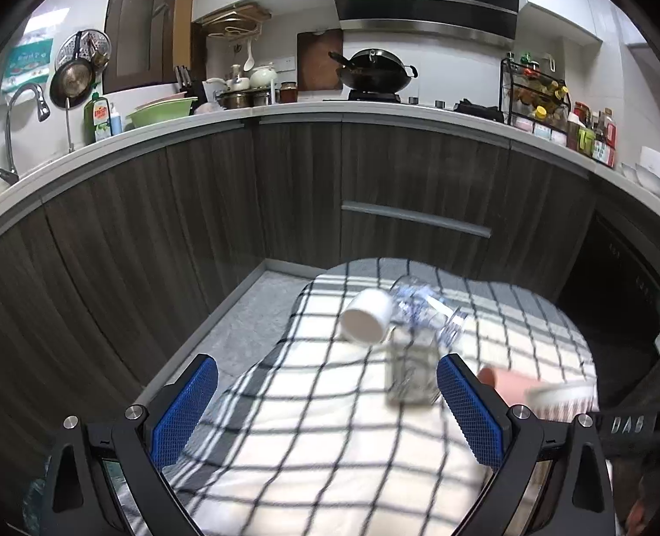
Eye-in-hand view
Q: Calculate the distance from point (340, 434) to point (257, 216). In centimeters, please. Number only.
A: 104.8
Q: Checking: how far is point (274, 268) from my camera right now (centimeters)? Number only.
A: 133.8
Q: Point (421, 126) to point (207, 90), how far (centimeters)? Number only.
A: 116.4
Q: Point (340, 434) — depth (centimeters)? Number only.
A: 26.1
